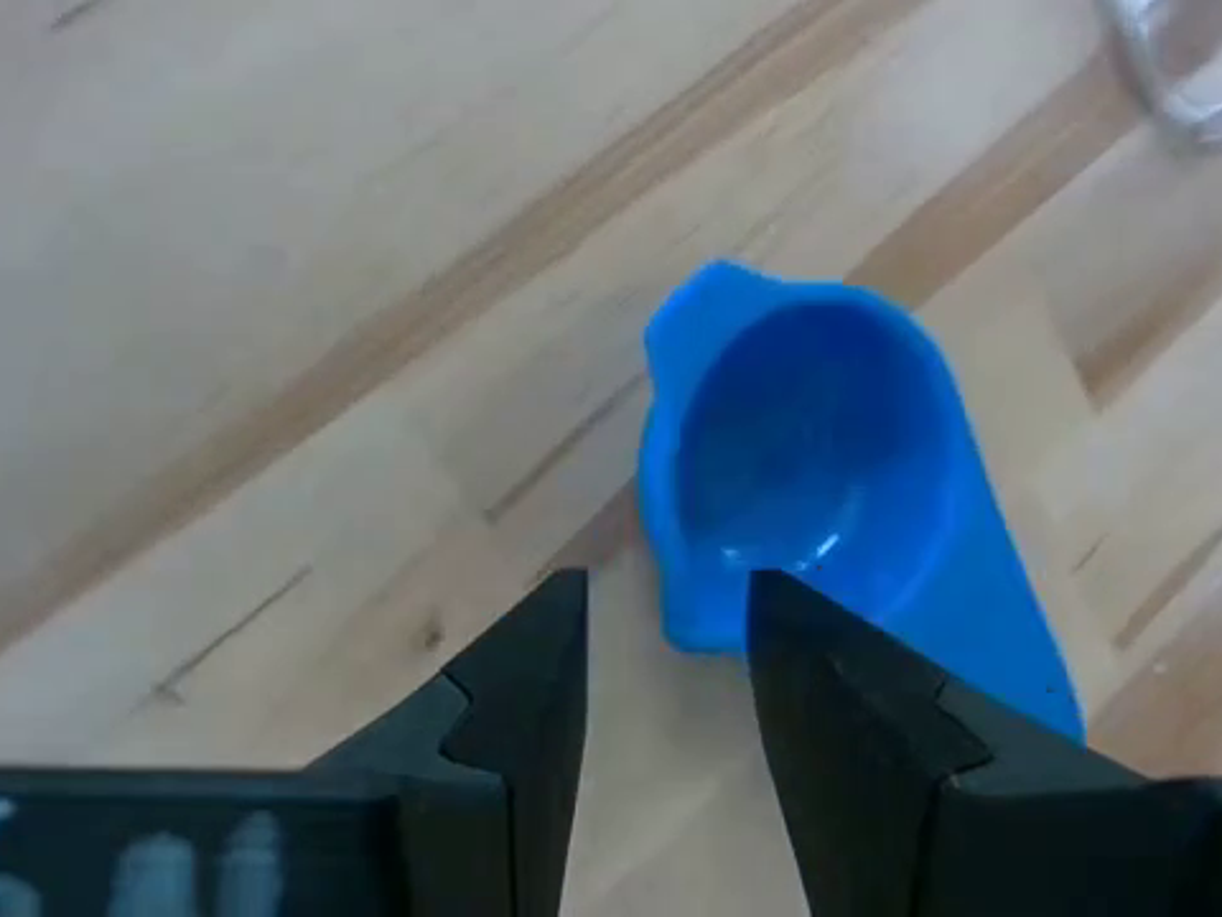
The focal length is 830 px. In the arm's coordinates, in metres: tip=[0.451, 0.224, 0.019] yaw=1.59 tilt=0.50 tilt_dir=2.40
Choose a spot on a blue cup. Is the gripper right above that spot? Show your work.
Blue cup: pixel (810, 462)
Where the gripper would land: (653, 599)
Offset right in the picture ≈ 0.027 m
Offset up in the picture ≈ 0.019 m
Picture right, in the arm's axes = (cos(yaw), sin(yaw)) = (cos(1.59), sin(1.59)) = (-0.019, 1.000)
Picture up, in the arm's axes = (-sin(yaw), cos(yaw)) = (-1.000, -0.019)
Move = offset right × picture right + offset up × picture up = 0.027 × (-0.019, 1.000) + 0.019 × (-1.000, -0.019) = (-0.020, 0.027) m
Goal = tip + move = (0.451, 0.224) + (-0.020, 0.027) = (0.431, 0.251) m
Length of the move = √((-0.020)² + 0.027²) = 0.034 m
Lined up (within 0.02 m)? 0.034 ≥ 0.02, so no
